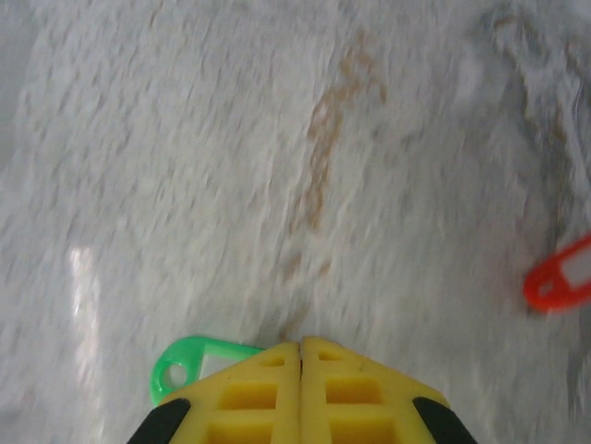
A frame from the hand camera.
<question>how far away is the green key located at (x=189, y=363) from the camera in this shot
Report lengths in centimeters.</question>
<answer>9.7</answer>
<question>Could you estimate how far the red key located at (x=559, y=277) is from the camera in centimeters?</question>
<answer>10.9</answer>
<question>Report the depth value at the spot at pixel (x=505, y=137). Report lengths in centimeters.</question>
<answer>12.0</answer>
